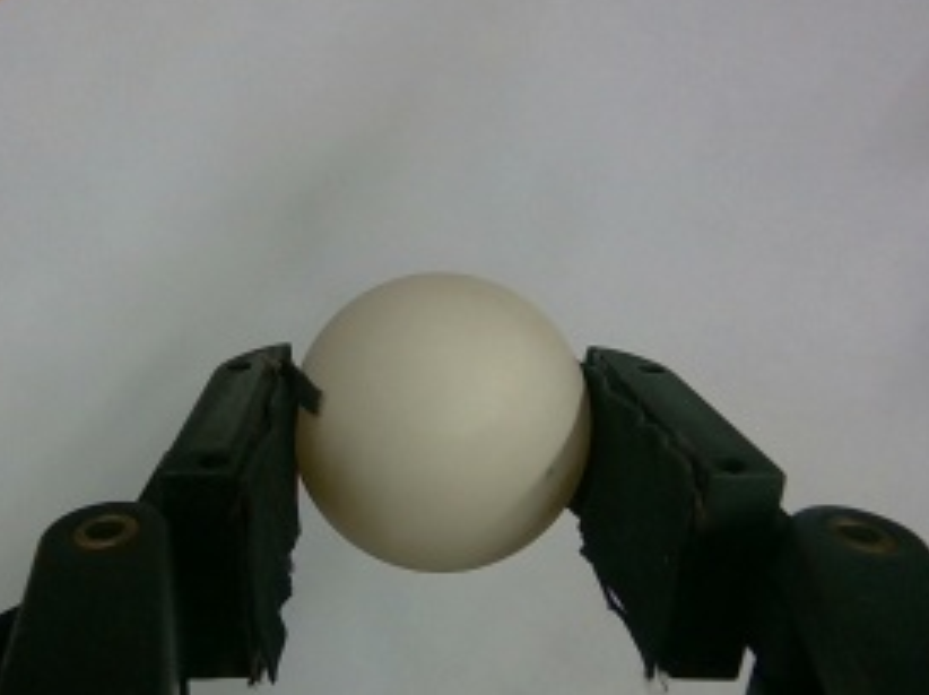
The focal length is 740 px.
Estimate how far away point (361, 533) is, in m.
0.097
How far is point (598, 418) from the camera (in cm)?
8.5
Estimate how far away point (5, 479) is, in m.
0.231
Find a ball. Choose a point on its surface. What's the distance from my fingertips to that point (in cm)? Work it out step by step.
Where the fingertips would meet: pixel (436, 426), depth ≈ 11.2 cm
Ball: pixel (442, 422), depth ≈ 8.0 cm
Ahead = object depth - fingertip depth = 8.0 - 11.2 = -3.2 cm
Right of the fingertips ≈ -0.2 cm
Down from the fingertips ≈ -0.2 cm
Total distance = sqrt(ahead^2 + right^2 + down^2) = sqrt((-3.2)^2 + (-0.2)^2 + (-0.2)^2) = 3.2 cm
